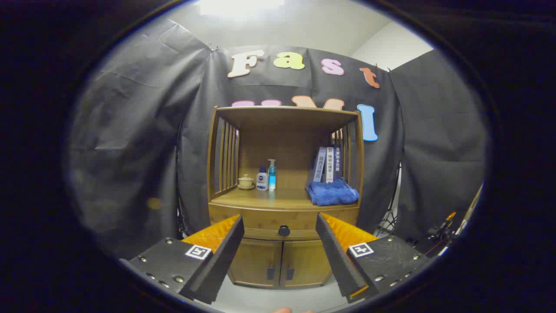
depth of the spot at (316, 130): 78.1 centimetres
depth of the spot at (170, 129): 61.6 centimetres
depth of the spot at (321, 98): 83.4 centimetres
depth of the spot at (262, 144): 81.8 centimetres
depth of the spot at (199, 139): 74.2 centimetres
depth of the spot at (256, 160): 81.6 centimetres
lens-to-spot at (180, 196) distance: 68.9 centimetres
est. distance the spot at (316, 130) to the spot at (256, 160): 40.3 centimetres
